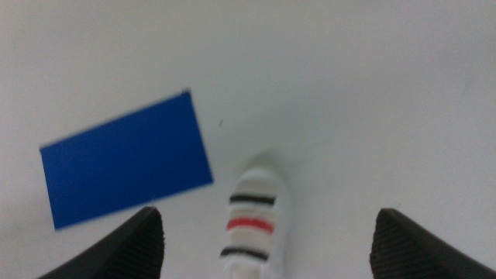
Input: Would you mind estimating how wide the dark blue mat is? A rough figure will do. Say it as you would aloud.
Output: ten centimetres
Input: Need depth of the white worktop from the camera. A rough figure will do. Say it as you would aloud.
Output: twenty-nine centimetres
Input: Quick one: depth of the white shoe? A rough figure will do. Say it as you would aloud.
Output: twenty-eight centimetres
